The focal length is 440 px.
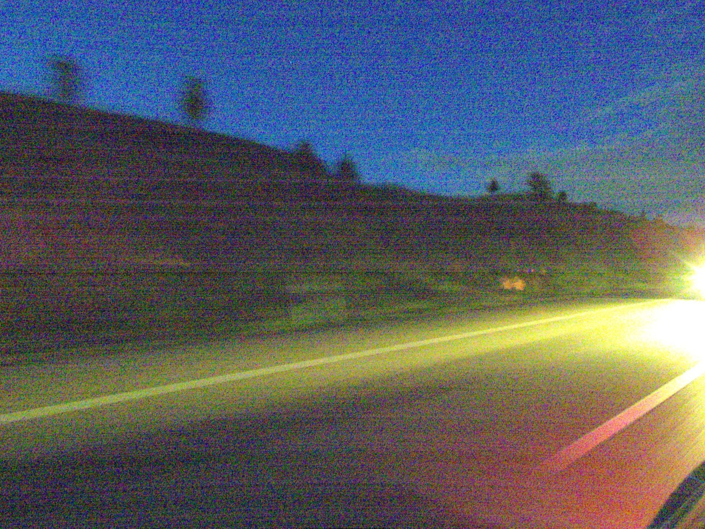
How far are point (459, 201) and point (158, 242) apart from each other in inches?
1006

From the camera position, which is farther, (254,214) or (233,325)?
(254,214)

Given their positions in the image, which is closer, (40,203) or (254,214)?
(40,203)

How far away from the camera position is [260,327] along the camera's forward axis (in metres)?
9.95

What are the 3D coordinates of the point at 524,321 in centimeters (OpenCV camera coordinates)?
(439, 138, 1121)

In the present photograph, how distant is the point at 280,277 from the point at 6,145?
36.5 ft

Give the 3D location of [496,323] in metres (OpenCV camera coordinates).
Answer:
(3.51, 1.38, 10.67)

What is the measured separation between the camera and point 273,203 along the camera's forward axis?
68.9 ft

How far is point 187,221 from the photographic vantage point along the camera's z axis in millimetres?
16317

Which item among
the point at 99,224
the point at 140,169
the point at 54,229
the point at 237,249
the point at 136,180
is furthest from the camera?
the point at 140,169

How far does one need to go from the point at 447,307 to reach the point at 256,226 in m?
8.45

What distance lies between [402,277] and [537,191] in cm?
3846

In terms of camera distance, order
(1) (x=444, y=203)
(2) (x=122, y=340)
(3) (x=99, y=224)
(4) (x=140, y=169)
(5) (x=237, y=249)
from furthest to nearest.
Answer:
(1) (x=444, y=203) > (4) (x=140, y=169) > (5) (x=237, y=249) > (3) (x=99, y=224) > (2) (x=122, y=340)

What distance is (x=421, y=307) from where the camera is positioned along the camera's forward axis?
15.1m

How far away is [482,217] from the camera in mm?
32740

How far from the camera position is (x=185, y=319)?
1100 centimetres

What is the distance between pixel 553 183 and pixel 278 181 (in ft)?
126

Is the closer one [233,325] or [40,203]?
[233,325]

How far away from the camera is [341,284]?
1668 centimetres

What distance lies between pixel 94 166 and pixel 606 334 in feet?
56.8

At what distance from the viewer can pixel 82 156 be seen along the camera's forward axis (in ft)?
58.2

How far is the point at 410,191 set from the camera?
3019cm

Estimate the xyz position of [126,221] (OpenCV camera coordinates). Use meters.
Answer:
(-7.49, -1.38, 14.39)
